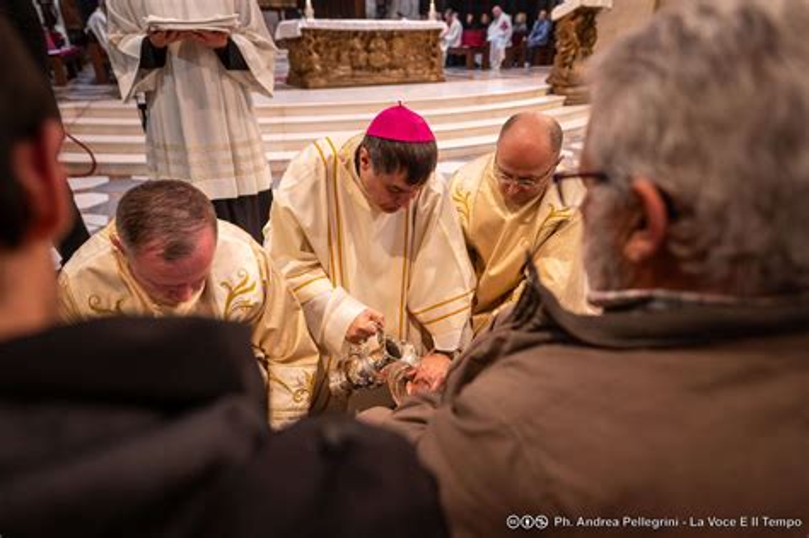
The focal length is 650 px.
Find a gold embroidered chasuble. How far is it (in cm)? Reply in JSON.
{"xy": [217, 299], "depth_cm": 181.2}
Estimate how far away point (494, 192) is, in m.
2.37
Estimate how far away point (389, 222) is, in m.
2.13
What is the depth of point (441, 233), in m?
2.19
